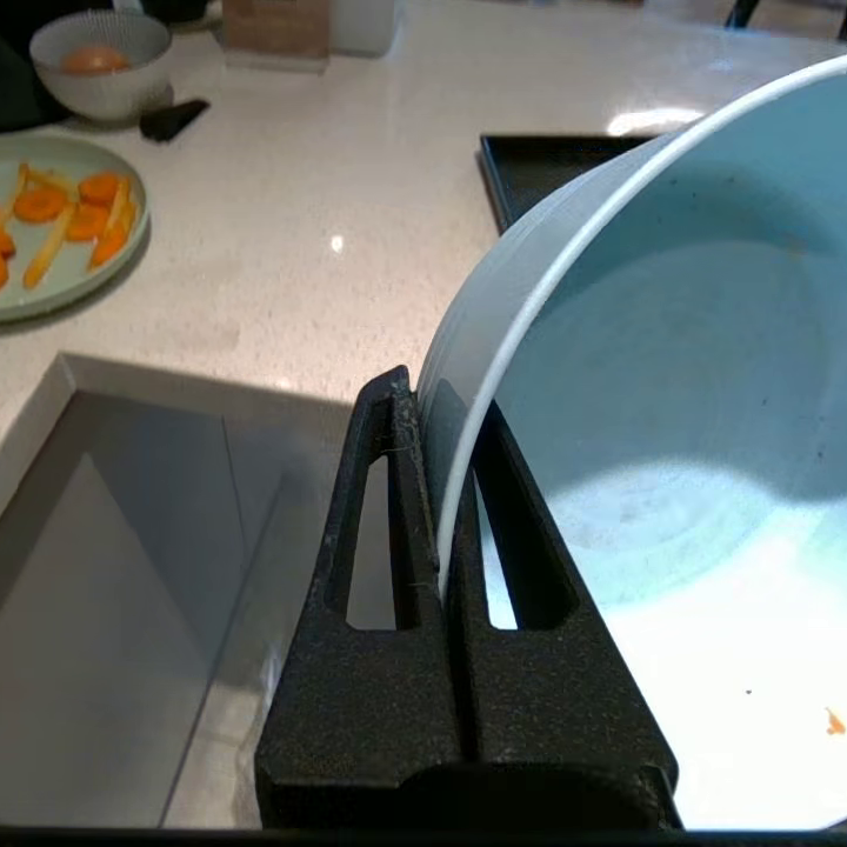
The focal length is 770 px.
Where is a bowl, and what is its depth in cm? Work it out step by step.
Position in the image: (113, 95)
Opposite edges: (34, 66), (165, 66)
Size in pixels = 165 - 34 = 131 px
Actual size ≈ 10.0 cm
Distance from the camera = focal length · actual size / size in pixels = 770 · 10.0 / 131 = 58.8 cm
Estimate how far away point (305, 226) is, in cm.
56.8
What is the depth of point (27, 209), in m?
0.549
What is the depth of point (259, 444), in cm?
108.8
